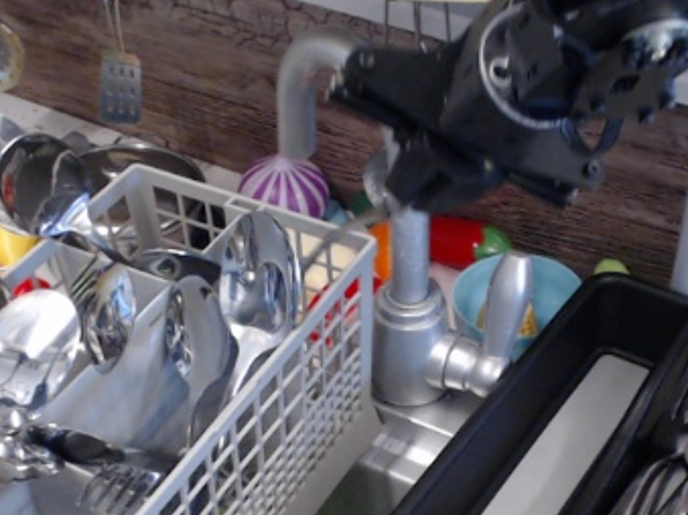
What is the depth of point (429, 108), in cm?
43.8
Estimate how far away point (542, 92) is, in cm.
38.4
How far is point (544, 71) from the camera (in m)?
0.38
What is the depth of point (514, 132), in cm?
42.4
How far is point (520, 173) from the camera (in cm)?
46.9
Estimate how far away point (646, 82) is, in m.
0.37
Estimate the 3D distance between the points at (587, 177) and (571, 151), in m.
0.01
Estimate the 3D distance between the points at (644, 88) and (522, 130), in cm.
5.7
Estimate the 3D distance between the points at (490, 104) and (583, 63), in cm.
3.9
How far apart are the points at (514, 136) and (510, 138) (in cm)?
0.2
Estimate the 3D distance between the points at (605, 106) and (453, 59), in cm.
8.1
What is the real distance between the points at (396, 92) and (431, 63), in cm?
1.8
